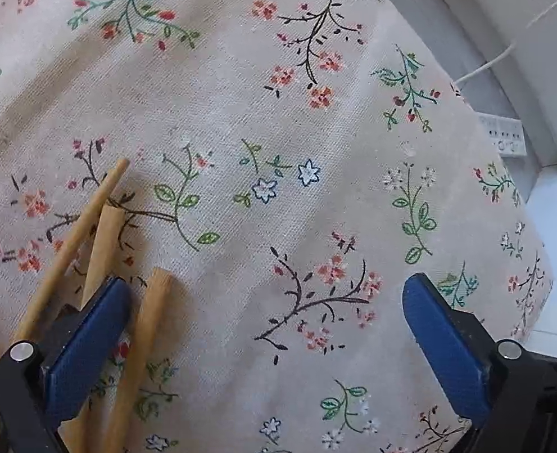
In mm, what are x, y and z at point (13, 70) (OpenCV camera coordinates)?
(-99, -54, 91)

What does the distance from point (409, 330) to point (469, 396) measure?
0.264ft

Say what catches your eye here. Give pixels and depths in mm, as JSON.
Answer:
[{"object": "floral tablecloth", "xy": [214, 70], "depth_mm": 117}]

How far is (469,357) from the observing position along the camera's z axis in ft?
0.238

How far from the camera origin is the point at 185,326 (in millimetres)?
116

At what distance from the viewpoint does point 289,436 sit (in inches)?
5.12

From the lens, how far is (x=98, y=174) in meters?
0.106

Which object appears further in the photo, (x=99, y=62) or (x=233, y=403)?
(x=233, y=403)

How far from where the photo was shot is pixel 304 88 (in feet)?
0.423

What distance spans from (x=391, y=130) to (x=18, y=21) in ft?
0.547

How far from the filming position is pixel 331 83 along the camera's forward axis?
5.22 inches

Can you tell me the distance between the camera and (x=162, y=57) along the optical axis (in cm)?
11.0

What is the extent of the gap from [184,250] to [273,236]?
3.3 centimetres

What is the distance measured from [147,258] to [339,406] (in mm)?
102

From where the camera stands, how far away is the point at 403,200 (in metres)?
0.146

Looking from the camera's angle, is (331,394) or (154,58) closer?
(154,58)

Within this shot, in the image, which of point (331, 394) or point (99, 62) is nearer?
point (99, 62)

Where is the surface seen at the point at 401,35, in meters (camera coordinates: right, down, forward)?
(0.062, -0.092, 0.144)
